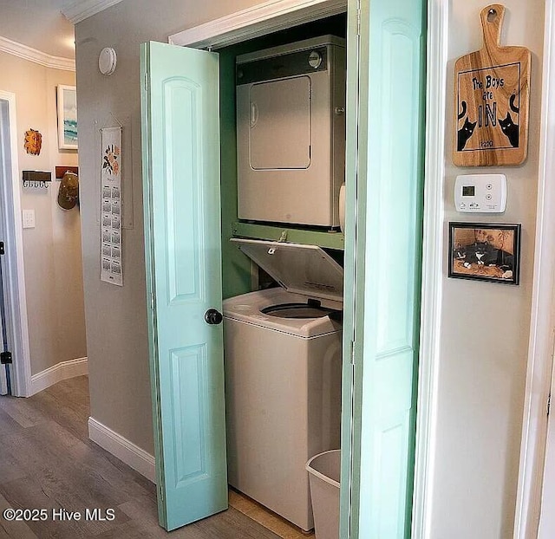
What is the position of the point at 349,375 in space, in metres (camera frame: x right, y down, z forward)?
(0.20, 0.30, 1.72)

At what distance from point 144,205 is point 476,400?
1430mm

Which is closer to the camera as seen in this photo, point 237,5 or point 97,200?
point 237,5

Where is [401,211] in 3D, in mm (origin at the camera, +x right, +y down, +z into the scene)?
(350, -165, 1712)

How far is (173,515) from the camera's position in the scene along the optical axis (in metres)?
2.61

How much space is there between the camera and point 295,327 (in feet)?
8.30

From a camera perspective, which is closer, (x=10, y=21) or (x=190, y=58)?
(x=190, y=58)

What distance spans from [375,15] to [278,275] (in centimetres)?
168

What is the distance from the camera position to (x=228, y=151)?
118 inches

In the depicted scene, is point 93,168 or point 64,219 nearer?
point 93,168

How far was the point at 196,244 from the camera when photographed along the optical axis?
2.54 metres

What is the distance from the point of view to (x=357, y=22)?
1.57m

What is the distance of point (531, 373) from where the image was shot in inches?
61.1

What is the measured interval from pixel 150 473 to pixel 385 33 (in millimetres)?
2410

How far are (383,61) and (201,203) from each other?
3.74 feet

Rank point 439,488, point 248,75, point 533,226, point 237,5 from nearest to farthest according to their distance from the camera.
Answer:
1. point 533,226
2. point 439,488
3. point 237,5
4. point 248,75

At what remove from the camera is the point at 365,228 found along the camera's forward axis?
5.30 ft

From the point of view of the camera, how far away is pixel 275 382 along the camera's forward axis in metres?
2.63

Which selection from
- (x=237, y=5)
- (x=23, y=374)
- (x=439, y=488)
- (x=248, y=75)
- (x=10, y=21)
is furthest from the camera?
(x=23, y=374)

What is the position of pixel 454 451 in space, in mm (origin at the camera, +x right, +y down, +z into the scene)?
(513, 528, 1763)

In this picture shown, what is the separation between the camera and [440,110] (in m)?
1.69

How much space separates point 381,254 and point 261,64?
1.49m

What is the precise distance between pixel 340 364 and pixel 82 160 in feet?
6.11
